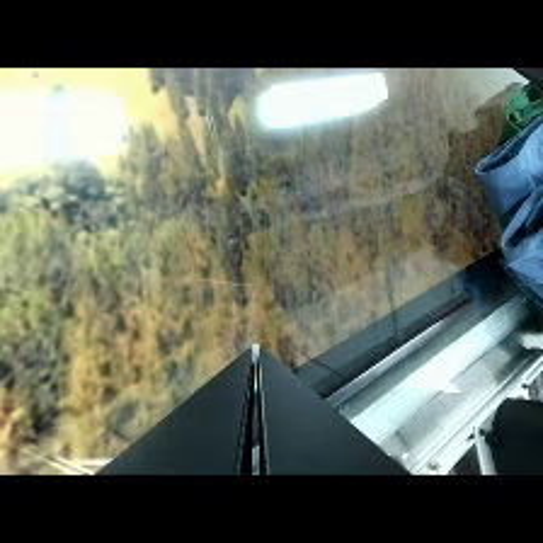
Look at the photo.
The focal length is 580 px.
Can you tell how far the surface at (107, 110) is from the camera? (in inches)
15.5in
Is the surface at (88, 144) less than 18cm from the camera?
No
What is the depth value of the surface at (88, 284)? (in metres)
0.383m
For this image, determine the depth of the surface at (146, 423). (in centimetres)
41.2cm
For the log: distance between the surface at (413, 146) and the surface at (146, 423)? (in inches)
16.7in
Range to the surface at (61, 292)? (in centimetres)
37.0cm
